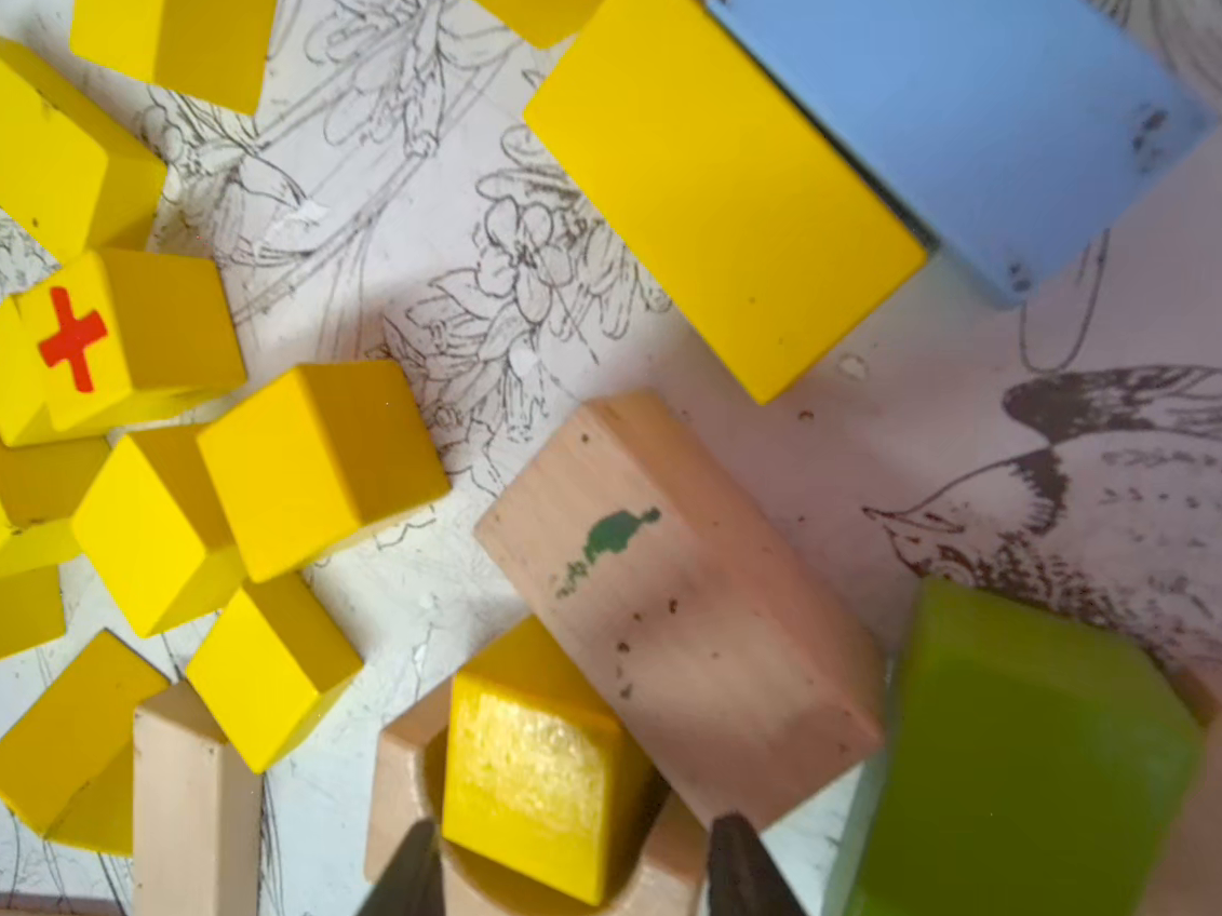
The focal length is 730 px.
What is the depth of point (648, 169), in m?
0.113
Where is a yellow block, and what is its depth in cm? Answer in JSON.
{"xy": [755, 225], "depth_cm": 10.8}
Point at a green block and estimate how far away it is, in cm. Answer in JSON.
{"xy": [1043, 751], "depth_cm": 8.6}
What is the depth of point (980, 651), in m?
0.091
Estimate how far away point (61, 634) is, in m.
0.212
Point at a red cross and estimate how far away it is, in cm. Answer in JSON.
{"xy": [70, 341], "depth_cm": 15.1}
